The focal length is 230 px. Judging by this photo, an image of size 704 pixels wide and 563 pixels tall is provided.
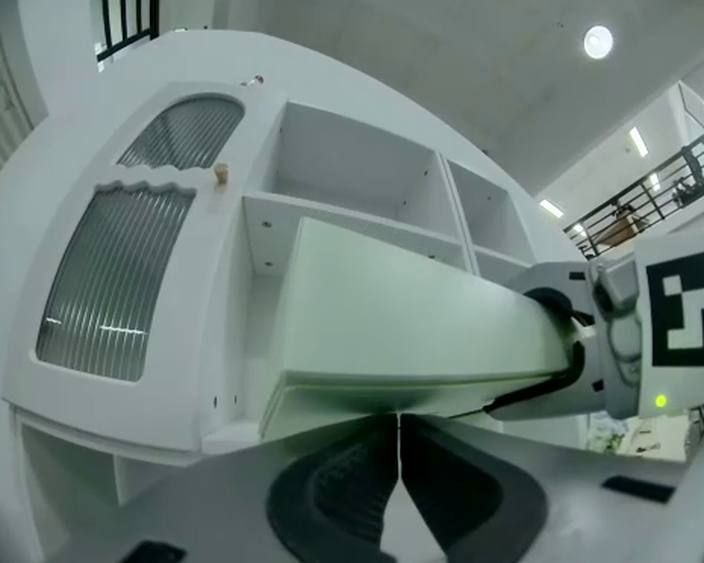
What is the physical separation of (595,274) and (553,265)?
39 mm

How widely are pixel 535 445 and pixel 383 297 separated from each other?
0.073 meters

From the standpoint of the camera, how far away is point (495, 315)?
0.095 metres

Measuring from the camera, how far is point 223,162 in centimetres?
31.3

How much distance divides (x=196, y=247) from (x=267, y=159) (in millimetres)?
263

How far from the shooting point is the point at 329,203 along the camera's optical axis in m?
0.666

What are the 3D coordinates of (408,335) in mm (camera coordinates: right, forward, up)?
(17, 68, -17)

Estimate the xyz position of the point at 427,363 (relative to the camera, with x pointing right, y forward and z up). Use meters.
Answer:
(0.023, 0.064, -0.025)

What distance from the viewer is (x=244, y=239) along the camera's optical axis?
37.1 centimetres

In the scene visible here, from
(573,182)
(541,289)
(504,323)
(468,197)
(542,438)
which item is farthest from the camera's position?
(573,182)

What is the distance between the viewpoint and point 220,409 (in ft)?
0.848

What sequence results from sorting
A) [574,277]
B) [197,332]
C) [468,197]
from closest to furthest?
[574,277] → [197,332] → [468,197]

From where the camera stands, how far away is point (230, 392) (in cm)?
31.8

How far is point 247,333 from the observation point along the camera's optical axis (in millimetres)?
456

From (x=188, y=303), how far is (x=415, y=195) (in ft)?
1.955

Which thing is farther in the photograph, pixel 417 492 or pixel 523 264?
pixel 523 264

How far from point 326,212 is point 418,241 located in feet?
0.567

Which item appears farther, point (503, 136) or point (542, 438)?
point (503, 136)

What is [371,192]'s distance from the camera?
2.259 ft

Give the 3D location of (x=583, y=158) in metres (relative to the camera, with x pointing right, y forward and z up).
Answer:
(4.631, 2.980, 2.751)

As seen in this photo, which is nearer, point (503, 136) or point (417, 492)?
point (417, 492)

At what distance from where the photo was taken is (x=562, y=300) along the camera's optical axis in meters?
0.118

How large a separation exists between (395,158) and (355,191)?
0.542 feet
